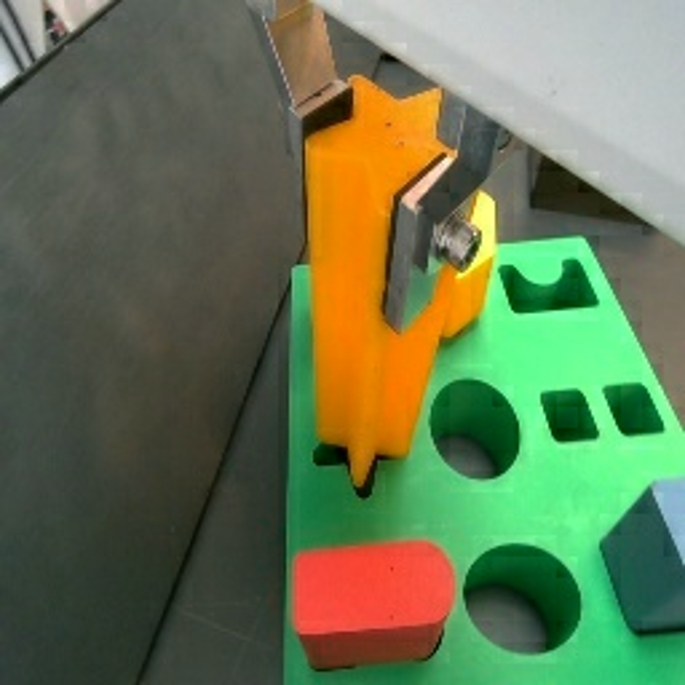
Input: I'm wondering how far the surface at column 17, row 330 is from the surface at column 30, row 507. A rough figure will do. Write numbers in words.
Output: Seventy-three millimetres.
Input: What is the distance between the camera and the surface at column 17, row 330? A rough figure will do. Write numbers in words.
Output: Two hundred thirty-one millimetres.
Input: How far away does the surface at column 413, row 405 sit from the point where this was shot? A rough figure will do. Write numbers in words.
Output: One hundred ninety-nine millimetres.
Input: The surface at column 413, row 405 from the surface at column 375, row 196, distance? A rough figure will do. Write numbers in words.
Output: One hundred one millimetres.
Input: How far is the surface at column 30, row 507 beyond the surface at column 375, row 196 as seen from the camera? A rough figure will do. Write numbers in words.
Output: One hundred two millimetres.
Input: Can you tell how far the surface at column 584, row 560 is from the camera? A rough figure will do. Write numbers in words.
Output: Two hundred eight millimetres.
